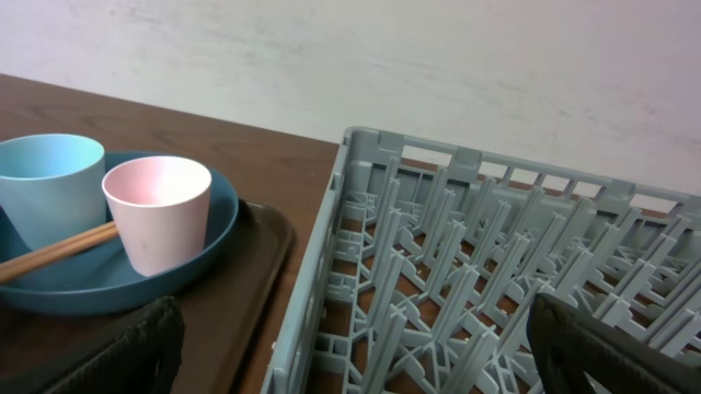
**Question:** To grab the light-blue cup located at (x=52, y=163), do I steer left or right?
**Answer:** Left.

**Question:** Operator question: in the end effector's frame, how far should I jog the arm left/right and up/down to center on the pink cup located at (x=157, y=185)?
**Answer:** Left: 16.6 cm, then down: 4.8 cm.

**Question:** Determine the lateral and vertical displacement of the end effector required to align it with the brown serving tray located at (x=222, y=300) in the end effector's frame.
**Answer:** Left: 10.4 cm, then down: 12.9 cm.

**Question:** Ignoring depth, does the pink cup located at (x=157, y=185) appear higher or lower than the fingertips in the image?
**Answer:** Higher.

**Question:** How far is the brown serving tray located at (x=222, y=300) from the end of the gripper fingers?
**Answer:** 22.9 cm.

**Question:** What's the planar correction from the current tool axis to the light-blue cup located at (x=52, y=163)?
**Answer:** Left: 25.2 cm, then down: 2.8 cm.

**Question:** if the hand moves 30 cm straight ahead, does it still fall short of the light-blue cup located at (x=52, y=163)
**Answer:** Nope.

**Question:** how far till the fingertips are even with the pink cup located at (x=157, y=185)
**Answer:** 20.8 cm.

